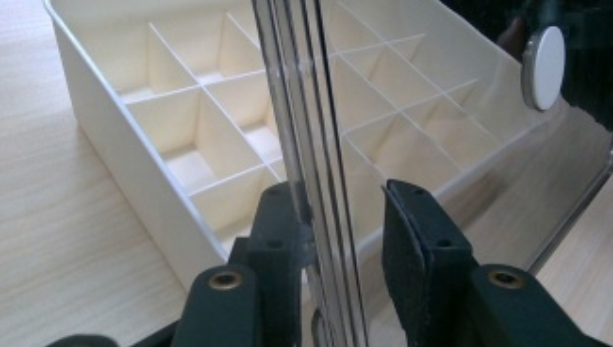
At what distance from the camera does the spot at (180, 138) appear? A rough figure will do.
25 centimetres
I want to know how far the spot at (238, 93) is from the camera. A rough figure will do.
26 centimetres
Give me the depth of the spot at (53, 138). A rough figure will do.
24 centimetres
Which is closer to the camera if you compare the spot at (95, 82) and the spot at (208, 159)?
the spot at (95, 82)
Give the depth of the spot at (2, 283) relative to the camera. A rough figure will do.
18 centimetres
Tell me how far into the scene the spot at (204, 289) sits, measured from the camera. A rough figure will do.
7 centimetres
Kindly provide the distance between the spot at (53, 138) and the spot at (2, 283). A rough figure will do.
9 centimetres
